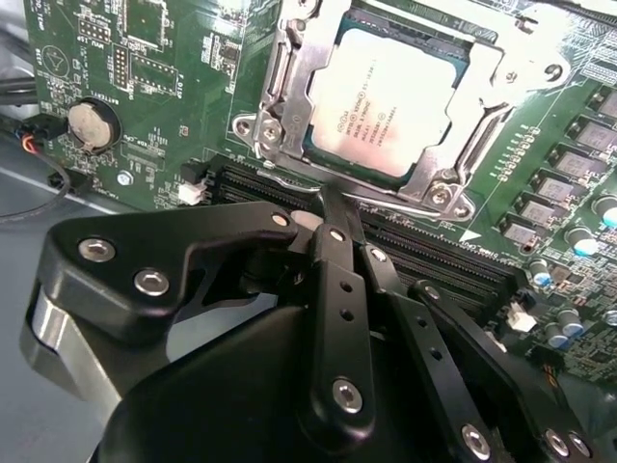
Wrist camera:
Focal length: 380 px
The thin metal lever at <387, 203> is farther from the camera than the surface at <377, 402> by 8.3 cm.
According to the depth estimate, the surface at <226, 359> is 7.0 cm from the camera.
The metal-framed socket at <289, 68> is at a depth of 13.4 cm.
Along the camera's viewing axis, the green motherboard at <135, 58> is 15.2 cm out.
